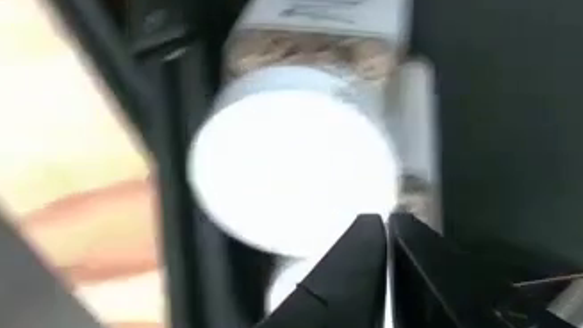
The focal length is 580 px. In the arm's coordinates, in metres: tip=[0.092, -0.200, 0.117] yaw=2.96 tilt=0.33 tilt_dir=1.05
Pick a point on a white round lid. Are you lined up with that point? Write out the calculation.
White round lid: pixel (295, 168)
Where the gripper would land: (391, 160)
Gap right in the image ≈ -0.022 m
Gap up in the image ≈ -0.004 m
Image right, in the arm's axes = (cos(yaw), sin(yaw)) = (cos(2.96), sin(2.96)) = (-0.984, 0.181)
Image up, in the arm's axes = (-sin(yaw), cos(yaw)) = (-0.181, -0.984)
Move = gap right × image right + gap up × image up = -0.022 × (-0.984, 0.181) + (-0.004) × (-0.181, -0.984) = (0.022, 0.000) m
New position = tip + move = (0.092, -0.200) + (0.022, 0.000) = (0.114, -0.200) m
Length of the move = √(0.022² + 0.000²) = 0.022 m
Lined up (within 0.02 m)? 0.022 ≥ 0.02, so no
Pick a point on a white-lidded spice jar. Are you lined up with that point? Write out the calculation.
White-lidded spice jar: pixel (325, 16)
Where the gripper would land: (391, 160)
Gap right in the image ≈ -0.019 m
Gap up in the image ≈ 0.015 m
Image right, in the arm's axes = (cos(yaw), sin(yaw)) = (cos(2.96), sin(2.96)) = (-0.984, 0.181)
Image up, in the arm's axes = (-sin(yaw), cos(yaw)) = (-0.181, -0.984)
Move = gap right × image right + gap up × image up = -0.019 × (-0.984, 0.181) + 0.015 × (-0.181, -0.984) = (0.016, -0.018) m
New position = tip + move = (0.092, -0.200) + (0.016, -0.018) = (0.108, -0.218) m
Length of the move = √(0.016² + (-0.018)²) = 0.024 m
Lined up (within 0.02 m)? 0.024 ≥ 0.02, so no
